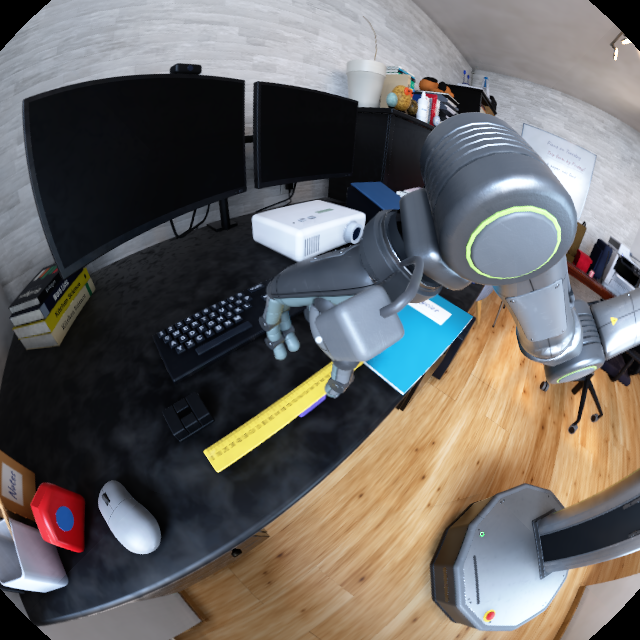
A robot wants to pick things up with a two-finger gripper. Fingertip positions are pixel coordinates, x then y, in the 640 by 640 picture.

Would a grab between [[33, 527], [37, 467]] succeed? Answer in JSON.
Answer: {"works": false, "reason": "misses"}

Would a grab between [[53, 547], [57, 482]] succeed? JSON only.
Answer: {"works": true}

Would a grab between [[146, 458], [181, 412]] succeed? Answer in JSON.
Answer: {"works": false, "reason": "finger_hits_object"}

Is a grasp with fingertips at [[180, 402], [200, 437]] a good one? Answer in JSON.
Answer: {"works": true}

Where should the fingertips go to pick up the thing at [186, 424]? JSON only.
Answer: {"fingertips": [[174, 443], [210, 400]]}

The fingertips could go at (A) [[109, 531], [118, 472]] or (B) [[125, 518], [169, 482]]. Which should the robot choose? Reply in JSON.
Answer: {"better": "A", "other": "finger_hits_object"}

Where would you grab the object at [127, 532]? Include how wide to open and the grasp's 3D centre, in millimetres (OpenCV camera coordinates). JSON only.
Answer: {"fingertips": [[112, 535], [146, 493]], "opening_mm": 85, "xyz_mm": [-232, 237, 175]}

